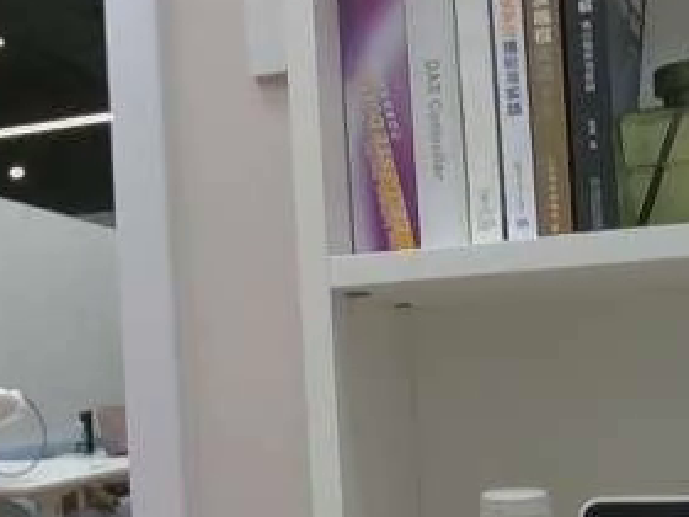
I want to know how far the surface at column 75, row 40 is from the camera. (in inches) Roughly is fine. about 259 inches
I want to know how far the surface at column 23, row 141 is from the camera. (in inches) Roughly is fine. about 261 inches
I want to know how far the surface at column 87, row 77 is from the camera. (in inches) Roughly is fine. about 259 inches
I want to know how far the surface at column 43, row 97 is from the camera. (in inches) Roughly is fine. about 258 inches
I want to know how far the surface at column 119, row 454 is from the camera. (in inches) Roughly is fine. about 165 inches
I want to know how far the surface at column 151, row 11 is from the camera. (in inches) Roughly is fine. about 34 inches
